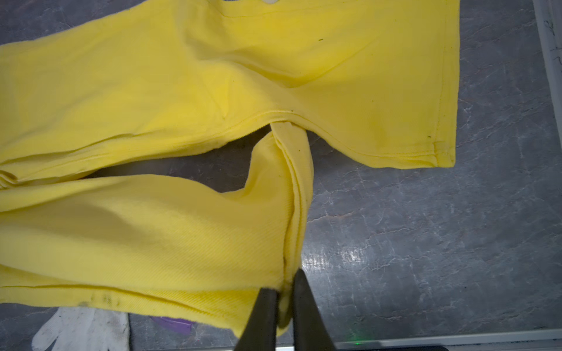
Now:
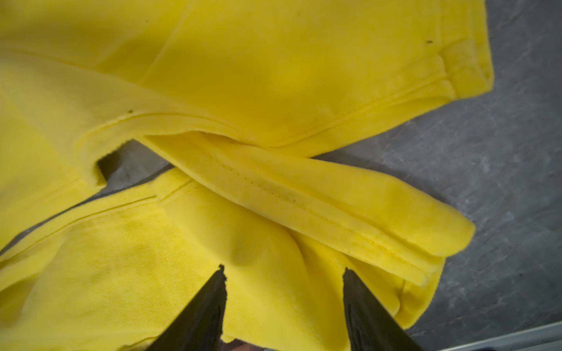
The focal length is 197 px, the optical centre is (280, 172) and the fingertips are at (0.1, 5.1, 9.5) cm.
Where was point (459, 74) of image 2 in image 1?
[440, 155]
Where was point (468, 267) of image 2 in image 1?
[435, 273]
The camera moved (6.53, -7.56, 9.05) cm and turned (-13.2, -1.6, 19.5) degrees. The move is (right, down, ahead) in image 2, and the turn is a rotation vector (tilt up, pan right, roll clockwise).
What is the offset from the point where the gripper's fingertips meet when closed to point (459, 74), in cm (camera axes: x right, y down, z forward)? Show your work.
Match in image 1: (440, 155)
Lens distortion: small, but non-square pixels can throw off triangulation
Depth by eye ≈ 11.0 cm
Right of the camera ≈ 10.0 cm
Down from the camera ≈ -5.1 cm
From the fingertips = (right, down, depth) − fingertips = (10.0, -5.1, 11.0) − (0.1, 5.1, 9.5) = (9.9, -10.2, 1.5) cm
Between the fingers? no
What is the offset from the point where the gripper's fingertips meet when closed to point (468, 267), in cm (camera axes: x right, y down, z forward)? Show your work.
Match in image 1: (435, 273)
Lens distortion: small
Without the rotation = (435, 273) rotated by (13.2, 1.6, -19.5) degrees = (452, 169)
Shift in y = 169 − 267 = -98 px
Pixels from centre = 169 − 172 = -3 px
Depth = (focal length × move down − pixels from centre × move ahead) ÷ shift = (197 × (-7.56) − (-3) × 9.05) ÷ (-98) = (-1489.32 − (-27.15)) ÷ (-98) = -1462.17 ÷ (-98) = 14.9 cm
Right of the camera ≈ 14.2 cm
Down from the camera ≈ 6.8 cm
From the fingertips = (right, down, depth) − fingertips = (14.2, 6.8, 14.9) − (0.1, 5.1, 9.5) = (14.1, 1.7, 5.4) cm
Between the fingers? no
